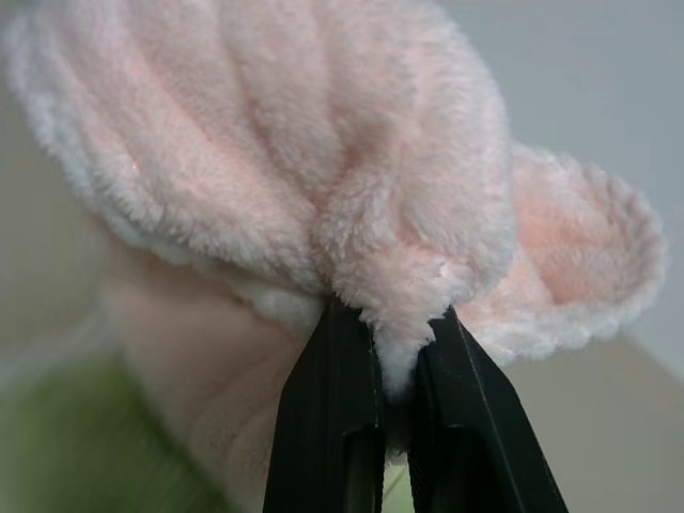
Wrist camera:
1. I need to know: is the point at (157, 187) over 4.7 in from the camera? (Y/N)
N
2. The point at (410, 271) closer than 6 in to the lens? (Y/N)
Y
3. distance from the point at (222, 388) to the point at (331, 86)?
~3.0 in
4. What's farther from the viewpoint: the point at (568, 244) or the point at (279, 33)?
The point at (568, 244)
